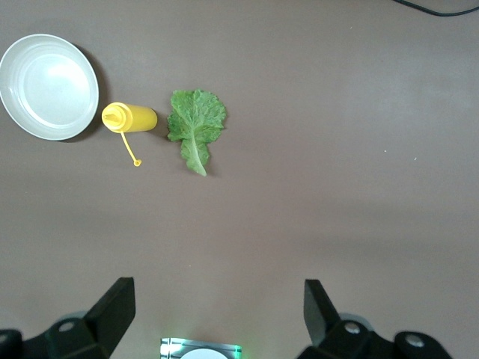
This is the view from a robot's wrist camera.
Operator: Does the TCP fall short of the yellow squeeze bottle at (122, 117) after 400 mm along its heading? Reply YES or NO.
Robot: NO.
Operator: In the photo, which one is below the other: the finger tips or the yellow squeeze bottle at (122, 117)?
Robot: The finger tips.
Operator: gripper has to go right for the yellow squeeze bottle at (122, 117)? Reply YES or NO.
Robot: NO.
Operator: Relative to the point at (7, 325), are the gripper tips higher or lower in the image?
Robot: Higher.
